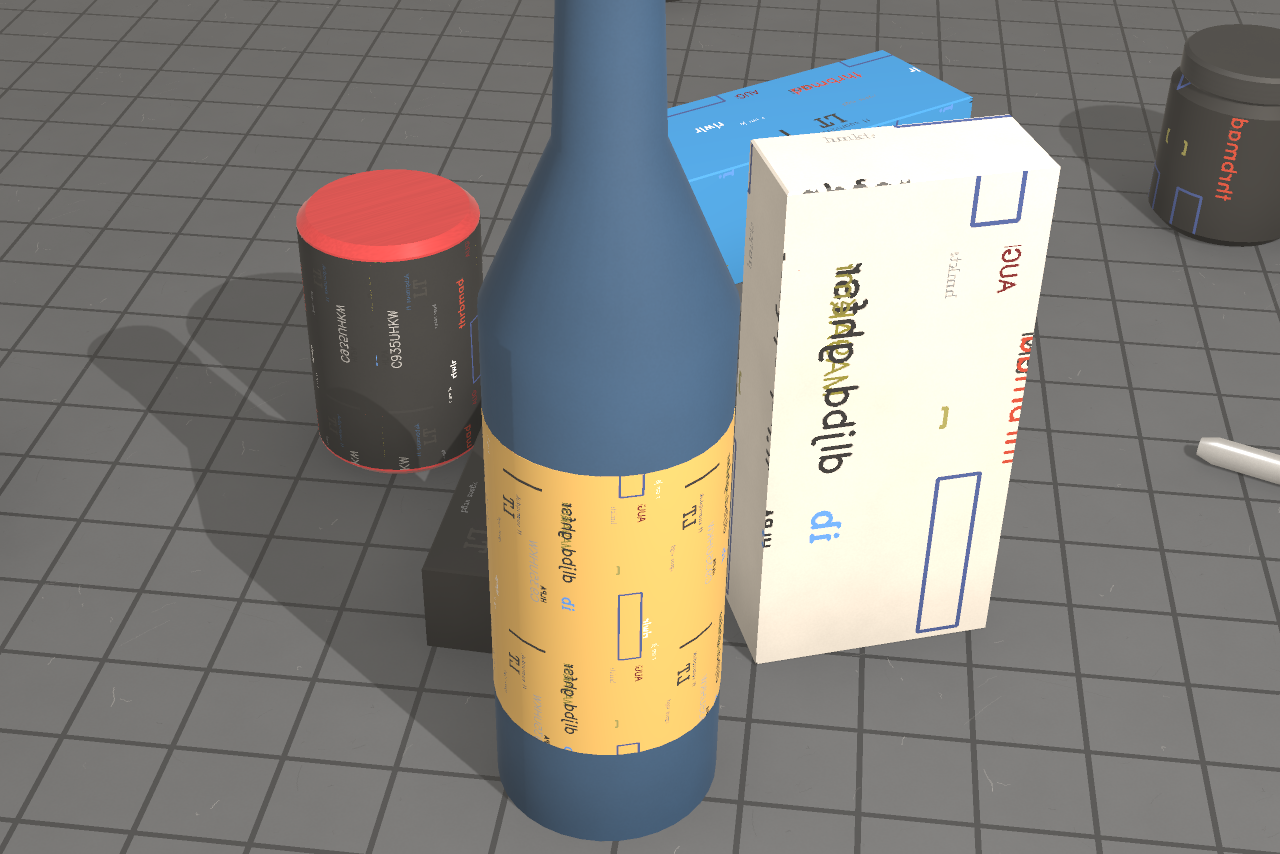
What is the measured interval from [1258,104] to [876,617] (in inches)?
15.21

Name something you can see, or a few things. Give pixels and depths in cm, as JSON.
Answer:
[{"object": "can", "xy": [393, 317], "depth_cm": 70.9}]

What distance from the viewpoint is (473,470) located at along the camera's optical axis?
0.696 metres

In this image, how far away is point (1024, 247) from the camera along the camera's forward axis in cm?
58.4

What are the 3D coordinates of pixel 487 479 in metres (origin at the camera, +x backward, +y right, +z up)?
(-0.539, -0.046, -0.016)

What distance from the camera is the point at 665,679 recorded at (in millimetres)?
556

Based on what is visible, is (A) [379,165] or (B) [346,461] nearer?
(B) [346,461]

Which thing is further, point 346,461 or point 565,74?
point 346,461

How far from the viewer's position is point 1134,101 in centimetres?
107.8

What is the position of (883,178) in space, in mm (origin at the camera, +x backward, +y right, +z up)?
(-559, 76, 78)

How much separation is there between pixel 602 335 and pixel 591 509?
5.7 centimetres

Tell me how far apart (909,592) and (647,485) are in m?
0.185

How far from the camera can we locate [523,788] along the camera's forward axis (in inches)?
23.38

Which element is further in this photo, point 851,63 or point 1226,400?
point 851,63

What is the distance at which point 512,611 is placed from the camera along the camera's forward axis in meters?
0.552

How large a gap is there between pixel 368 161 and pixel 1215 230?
45.8cm

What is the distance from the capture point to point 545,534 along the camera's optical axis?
20.59 inches

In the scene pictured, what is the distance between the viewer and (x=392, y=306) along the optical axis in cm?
70.6
